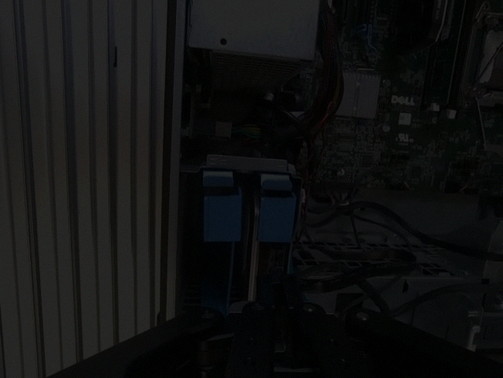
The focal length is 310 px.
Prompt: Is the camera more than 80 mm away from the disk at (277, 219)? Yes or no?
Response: Yes.

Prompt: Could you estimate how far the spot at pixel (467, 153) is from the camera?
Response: 338 mm.

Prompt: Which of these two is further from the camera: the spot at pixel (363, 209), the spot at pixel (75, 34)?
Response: The spot at pixel (363, 209).

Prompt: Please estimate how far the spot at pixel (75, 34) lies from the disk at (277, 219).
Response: 259 mm.

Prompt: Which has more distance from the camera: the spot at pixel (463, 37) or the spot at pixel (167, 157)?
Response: The spot at pixel (463, 37).

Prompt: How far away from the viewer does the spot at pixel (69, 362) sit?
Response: 327 mm.

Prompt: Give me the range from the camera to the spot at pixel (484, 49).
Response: 315 mm.

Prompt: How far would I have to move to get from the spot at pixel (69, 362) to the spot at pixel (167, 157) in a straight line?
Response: 304 mm.

